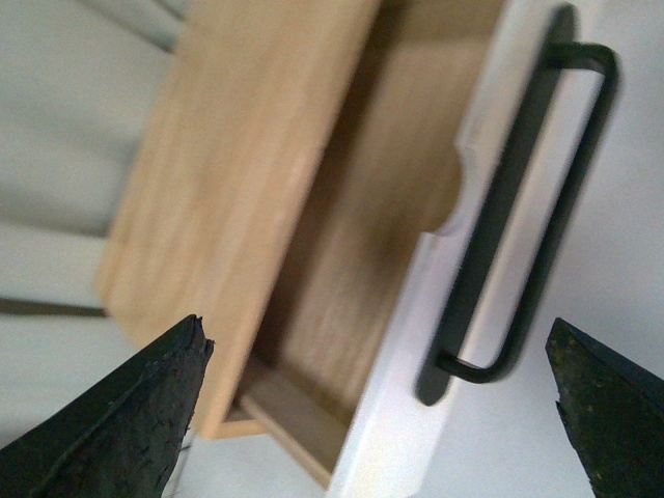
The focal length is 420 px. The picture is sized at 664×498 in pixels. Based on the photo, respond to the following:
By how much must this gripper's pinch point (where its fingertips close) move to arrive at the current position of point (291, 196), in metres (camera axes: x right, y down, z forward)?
(-0.031, -0.053, 0.125)

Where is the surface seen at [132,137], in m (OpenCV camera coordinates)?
(-0.209, -0.123, 0.431)

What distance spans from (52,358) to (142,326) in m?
0.184

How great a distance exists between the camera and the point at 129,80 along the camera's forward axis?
16.35 inches

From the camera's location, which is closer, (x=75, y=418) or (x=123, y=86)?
(x=75, y=418)

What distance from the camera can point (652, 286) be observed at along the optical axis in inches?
10.80

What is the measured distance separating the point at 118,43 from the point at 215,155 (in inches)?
8.58

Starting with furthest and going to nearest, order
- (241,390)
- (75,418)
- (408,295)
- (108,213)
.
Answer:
(108,213) → (241,390) → (408,295) → (75,418)

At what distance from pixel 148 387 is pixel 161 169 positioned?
309 millimetres

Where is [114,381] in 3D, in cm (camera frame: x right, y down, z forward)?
(-3.9, 2.3, 7.3)

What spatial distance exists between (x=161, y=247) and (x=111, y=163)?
0.553 ft

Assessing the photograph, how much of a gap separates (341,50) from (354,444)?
0.641ft

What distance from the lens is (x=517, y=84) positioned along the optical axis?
183 millimetres

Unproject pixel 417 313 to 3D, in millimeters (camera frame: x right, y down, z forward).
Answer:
(36, 25, 175)

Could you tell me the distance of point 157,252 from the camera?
32.3 centimetres

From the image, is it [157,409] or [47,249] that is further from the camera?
[47,249]

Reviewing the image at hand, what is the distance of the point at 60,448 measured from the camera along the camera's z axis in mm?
60

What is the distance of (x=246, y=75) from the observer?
28.0 cm

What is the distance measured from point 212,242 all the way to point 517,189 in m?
0.179

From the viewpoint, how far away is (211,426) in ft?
0.791

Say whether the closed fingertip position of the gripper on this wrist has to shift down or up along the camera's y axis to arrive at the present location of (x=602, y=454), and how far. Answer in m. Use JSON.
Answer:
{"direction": "down", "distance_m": 0.019}

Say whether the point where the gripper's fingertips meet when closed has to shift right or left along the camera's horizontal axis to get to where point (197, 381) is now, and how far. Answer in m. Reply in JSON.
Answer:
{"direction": "left", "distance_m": 0.041}

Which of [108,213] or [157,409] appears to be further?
[108,213]

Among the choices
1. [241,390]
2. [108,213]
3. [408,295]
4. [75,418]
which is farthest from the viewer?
[108,213]

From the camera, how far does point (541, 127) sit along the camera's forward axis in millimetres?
193

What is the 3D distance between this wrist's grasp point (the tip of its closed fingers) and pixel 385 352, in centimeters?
7.9

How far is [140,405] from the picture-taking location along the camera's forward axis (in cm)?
7.4
